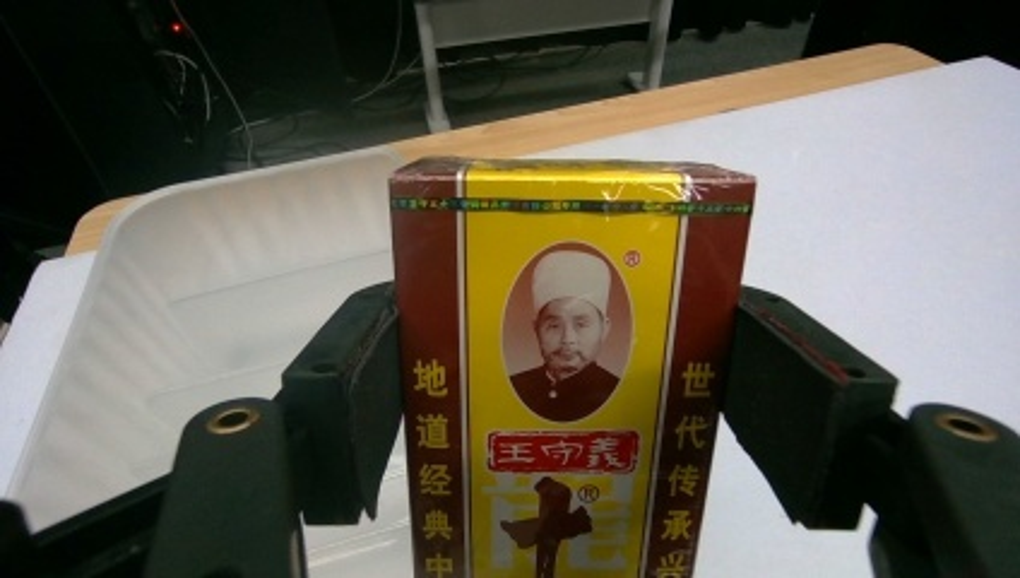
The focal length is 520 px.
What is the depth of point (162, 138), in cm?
119.8
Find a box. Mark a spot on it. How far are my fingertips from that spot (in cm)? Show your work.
Where the fingertips would meet: pixel (557, 319), depth: about 11.2 cm
Box: pixel (568, 258), depth: about 7.9 cm
Ahead = object depth - fingertip depth = 7.9 - 11.2 = -3.3 cm
Right of the fingertips: about -0.1 cm
Down from the fingertips: about -1.1 cm
Distance = sqrt(ahead^2 + right^2 + down^2) = sqrt((-3.3)^2 + (-0.1)^2 + (-1.1)^2) = 3.5 cm
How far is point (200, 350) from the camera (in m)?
0.24
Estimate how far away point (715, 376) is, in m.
0.09
